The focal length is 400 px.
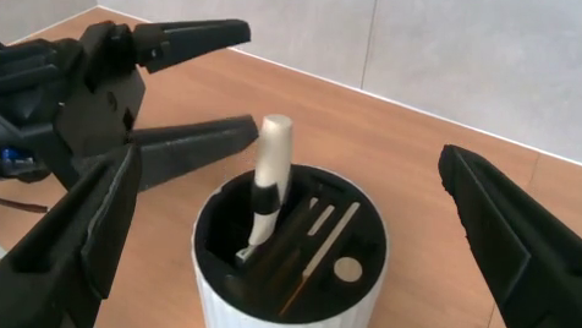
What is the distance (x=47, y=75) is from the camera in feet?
0.675

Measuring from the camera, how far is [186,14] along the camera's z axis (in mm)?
897

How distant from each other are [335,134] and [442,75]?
0.633 feet

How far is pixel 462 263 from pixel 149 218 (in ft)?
1.357

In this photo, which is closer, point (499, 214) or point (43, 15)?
point (499, 214)

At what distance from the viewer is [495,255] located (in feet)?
0.340

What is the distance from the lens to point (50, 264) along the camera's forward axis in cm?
8.2

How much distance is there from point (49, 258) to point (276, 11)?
0.746m

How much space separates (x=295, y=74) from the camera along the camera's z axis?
835mm

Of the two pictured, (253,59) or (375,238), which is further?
(253,59)

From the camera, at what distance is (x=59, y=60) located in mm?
208

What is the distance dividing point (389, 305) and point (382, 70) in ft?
1.368

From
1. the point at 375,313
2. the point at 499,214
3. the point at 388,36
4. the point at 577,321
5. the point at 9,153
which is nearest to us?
the point at 577,321

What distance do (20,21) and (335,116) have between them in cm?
78.0

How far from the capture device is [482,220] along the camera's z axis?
4.38 inches

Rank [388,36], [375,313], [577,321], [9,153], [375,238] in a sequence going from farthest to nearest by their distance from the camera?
[388,36] > [375,313] > [375,238] > [9,153] > [577,321]

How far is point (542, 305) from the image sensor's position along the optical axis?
0.283ft

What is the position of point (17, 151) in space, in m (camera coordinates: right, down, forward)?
(-0.156, -0.007, 0.216)

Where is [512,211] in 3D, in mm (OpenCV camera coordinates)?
(56, 12, 105)

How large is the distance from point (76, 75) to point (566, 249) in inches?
9.11

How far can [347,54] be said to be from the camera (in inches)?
28.85

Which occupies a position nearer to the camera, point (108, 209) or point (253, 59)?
point (108, 209)

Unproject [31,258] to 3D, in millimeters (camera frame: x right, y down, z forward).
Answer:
(-56, 21, 82)
